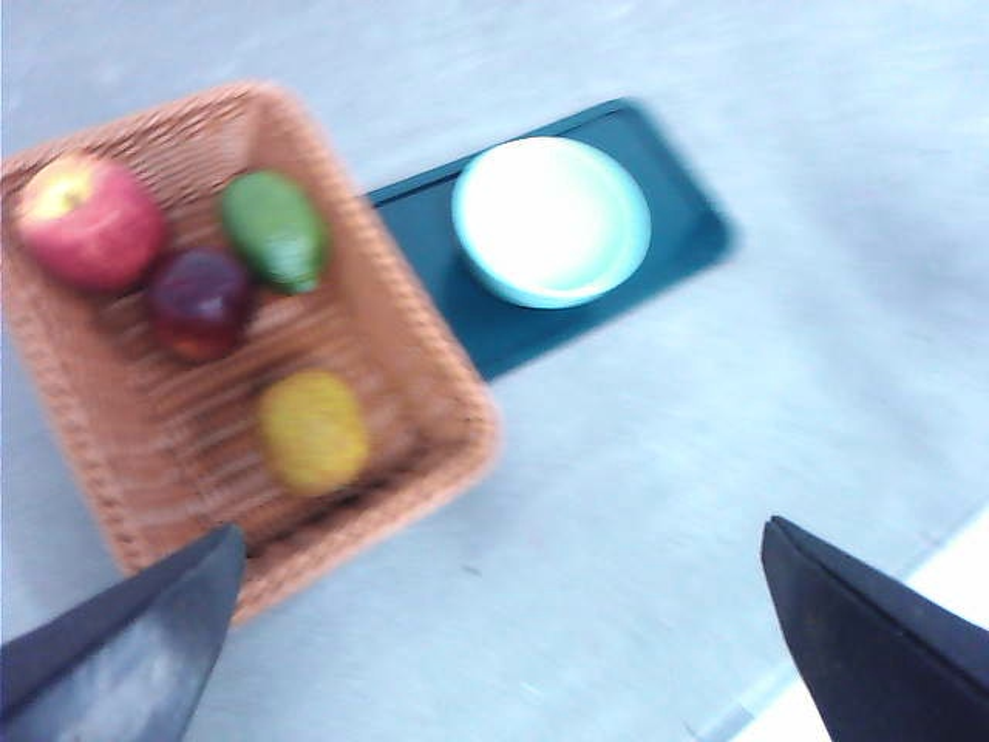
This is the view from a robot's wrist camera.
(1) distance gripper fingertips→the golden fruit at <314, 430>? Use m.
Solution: Something like 0.271 meters.
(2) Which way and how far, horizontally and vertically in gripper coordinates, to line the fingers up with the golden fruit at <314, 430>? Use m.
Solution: The in-plane displacement from the gripper axis to the golden fruit at <314, 430> amounts to 0.103 meters to the left and 0.089 meters down.
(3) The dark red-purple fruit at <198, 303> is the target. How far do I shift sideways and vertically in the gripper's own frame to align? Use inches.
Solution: The in-plane displacement from the gripper axis to the dark red-purple fruit at <198, 303> amounts to 6.6 inches to the left and 1.1 inches down.
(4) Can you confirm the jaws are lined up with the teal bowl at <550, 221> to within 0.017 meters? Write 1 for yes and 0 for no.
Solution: 0
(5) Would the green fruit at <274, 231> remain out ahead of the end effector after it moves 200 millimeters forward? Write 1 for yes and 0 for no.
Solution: 1
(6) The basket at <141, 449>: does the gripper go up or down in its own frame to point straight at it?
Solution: For pointing at the basket at <141, 449>, the required vertical shift in the gripper frame is down.
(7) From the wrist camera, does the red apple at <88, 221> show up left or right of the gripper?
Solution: Hmm, left.
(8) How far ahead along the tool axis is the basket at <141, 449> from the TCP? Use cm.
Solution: 24.2 centimeters in the pointing direction.
